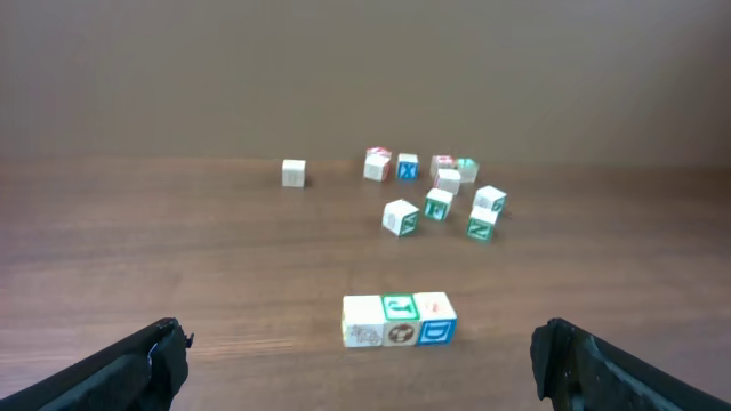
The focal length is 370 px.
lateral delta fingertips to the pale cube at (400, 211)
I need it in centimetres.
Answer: 4.0 cm to the right
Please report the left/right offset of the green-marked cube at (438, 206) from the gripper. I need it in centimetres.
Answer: 9.3 cm to the right
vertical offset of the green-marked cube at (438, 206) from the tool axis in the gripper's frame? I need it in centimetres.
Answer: 14.1 cm down
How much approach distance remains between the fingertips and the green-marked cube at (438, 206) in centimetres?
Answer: 36.7 cm
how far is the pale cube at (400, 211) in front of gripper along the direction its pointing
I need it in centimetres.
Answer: 33.0 cm
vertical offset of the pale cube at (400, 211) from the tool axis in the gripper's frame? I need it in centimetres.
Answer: 13.1 cm down
